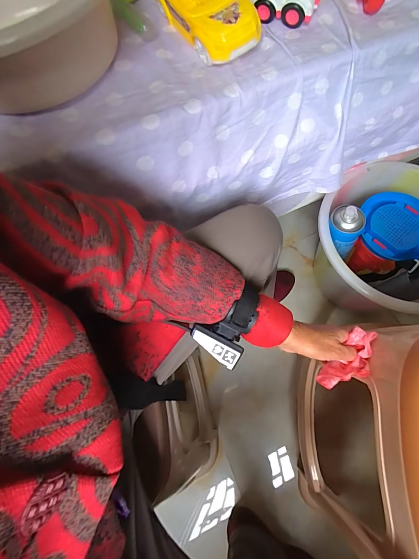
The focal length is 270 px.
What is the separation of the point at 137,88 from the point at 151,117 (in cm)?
5.1

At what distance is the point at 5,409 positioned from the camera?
0.643ft

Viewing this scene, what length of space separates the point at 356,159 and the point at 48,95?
49.0 cm

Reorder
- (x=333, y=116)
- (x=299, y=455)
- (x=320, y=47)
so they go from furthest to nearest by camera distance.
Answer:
(x=299, y=455), (x=333, y=116), (x=320, y=47)

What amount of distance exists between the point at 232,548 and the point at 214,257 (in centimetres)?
52.0

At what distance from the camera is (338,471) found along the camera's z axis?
62.4 cm

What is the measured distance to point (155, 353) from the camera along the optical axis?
1.238ft

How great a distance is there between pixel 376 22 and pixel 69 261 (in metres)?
0.499

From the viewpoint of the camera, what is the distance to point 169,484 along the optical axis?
48.0cm

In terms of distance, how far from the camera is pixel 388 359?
34.2cm

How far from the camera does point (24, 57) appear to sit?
24.3cm

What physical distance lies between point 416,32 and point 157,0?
364 mm

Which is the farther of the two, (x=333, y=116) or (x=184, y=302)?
(x=333, y=116)

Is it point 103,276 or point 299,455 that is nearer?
point 103,276

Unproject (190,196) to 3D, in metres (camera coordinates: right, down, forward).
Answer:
(-0.026, -0.133, 0.410)

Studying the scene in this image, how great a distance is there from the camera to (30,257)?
20.2cm

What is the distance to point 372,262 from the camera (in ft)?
1.938

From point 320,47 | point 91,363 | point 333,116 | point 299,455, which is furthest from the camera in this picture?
point 299,455

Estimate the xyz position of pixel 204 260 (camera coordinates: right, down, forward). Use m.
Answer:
(-0.002, -0.026, 0.313)

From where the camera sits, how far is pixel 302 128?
368 mm

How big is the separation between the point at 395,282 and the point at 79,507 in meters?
0.546

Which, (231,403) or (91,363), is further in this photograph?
(231,403)

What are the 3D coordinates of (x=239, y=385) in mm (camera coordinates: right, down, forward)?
(80, 238, 687)
